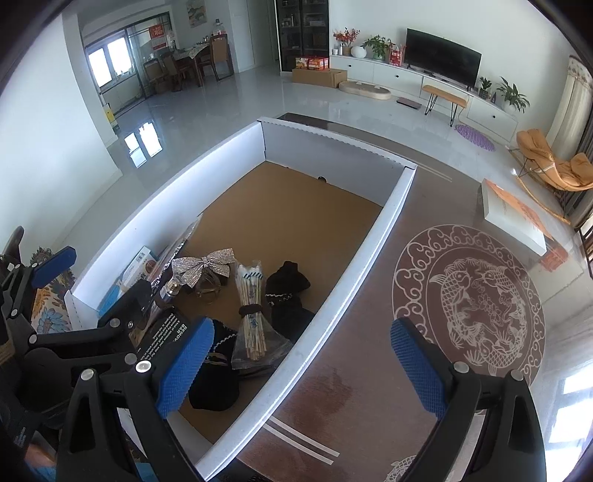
Query: Which sits further from the lens, point <145, 216> or the black pouch located at <214, 375>? Tell me briefly.
Result: Point <145, 216>, I'd say.
Query: Out of point <188, 338> and point <317, 231>, which one is the farther away? Tell me briefly.
Result: That's point <317, 231>.
Query: Do you think the bow located at <217, 259> or point <414, 89> is closer to the camera? Tell me briefly.
Result: The bow located at <217, 259> sits closer.
Query: am i right that point <482, 270> is further from camera than point <311, 85>
Result: no
